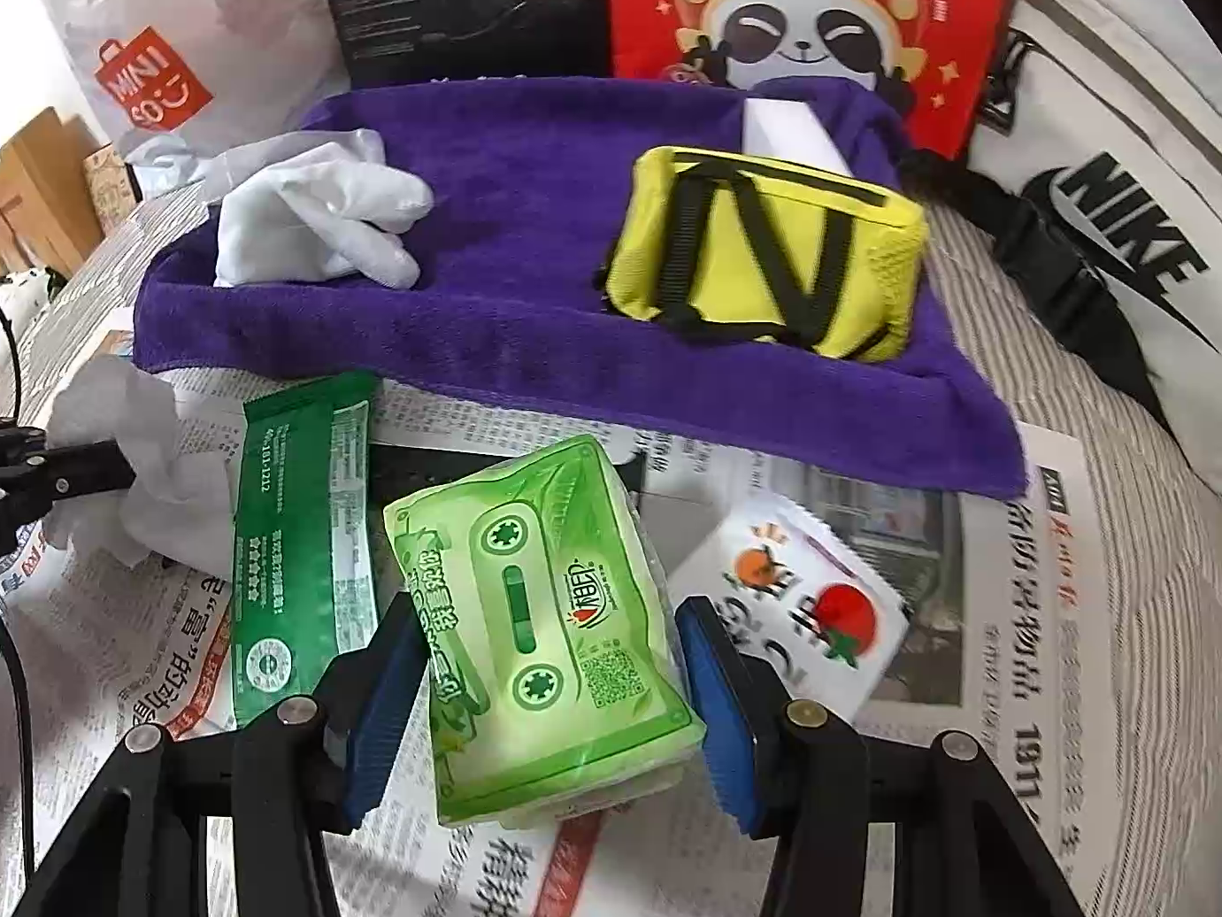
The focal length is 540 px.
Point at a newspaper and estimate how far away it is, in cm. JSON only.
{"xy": [541, 911], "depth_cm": 10.1}
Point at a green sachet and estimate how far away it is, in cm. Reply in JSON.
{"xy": [303, 539], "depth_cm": 16.1}
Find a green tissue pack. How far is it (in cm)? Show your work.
Position in the image: (541, 628)
Endpoints: (429, 671), (664, 599)
Size in pixels = √((664 − 429)² + (671 − 599)²) = 246 px
True size ≈ 4.8 cm
Distance = focal length × true size ÷ size in pixels = 540 × 4.8 ÷ 246 = 10.5 cm
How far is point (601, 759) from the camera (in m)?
0.087
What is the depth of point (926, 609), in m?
0.132
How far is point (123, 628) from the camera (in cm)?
15.3
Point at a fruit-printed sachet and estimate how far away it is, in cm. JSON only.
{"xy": [798, 610], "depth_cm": 13.2}
